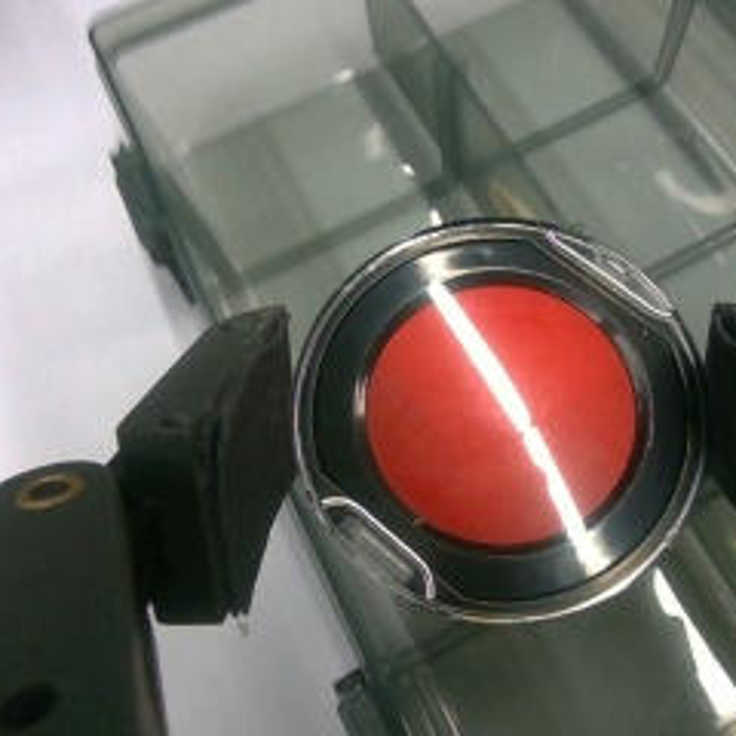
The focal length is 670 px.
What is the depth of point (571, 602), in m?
0.085
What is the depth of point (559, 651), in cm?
13.0
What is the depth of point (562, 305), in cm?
9.1
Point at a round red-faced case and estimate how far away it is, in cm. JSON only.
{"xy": [498, 400], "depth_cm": 8.8}
